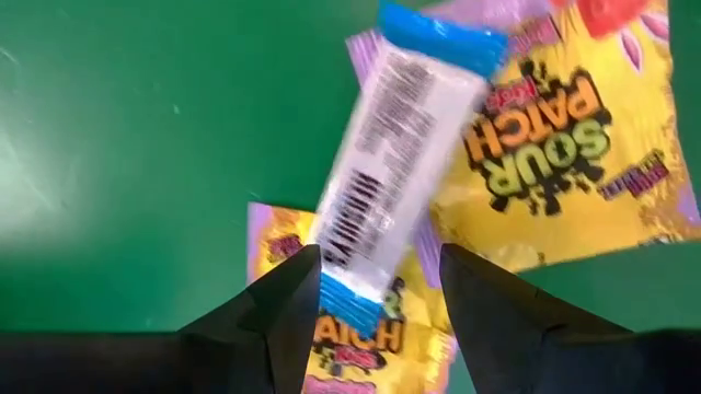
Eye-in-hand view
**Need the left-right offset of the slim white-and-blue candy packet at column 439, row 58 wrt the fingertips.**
right 0.5 in

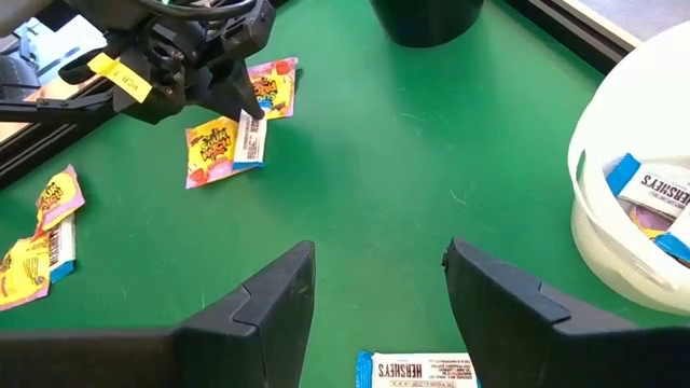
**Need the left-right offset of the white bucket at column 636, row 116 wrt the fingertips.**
right 6.6 in

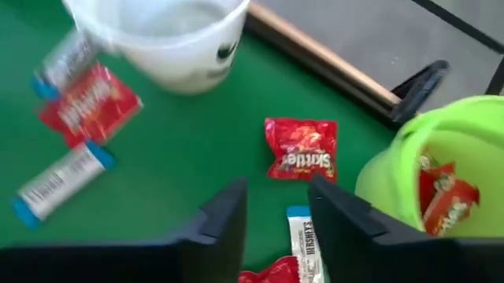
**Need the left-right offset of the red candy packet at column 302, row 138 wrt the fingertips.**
right 1.5 in

